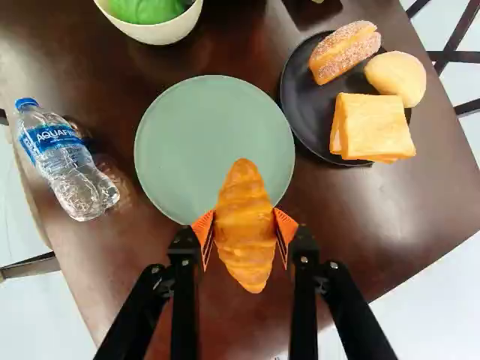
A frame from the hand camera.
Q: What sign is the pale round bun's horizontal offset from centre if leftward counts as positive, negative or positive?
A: Negative
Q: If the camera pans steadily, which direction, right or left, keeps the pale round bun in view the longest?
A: Right
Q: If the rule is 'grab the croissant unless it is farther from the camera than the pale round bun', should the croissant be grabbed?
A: Yes
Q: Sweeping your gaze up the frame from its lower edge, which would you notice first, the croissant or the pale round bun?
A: The croissant
